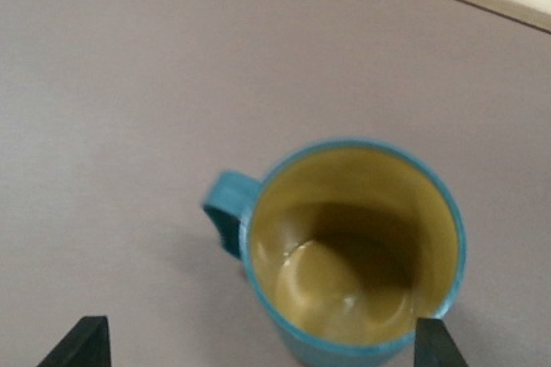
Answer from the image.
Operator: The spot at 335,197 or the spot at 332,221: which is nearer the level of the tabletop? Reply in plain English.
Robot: It's the spot at 332,221.
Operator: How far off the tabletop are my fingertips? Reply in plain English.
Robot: The drop is 10.8 centimetres.
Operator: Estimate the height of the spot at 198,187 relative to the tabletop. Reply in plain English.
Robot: Its height is 0.0 centimetres.
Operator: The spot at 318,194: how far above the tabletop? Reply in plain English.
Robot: It's 5.2 centimetres up.
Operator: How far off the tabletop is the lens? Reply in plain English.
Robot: It's 28.1 centimetres up.
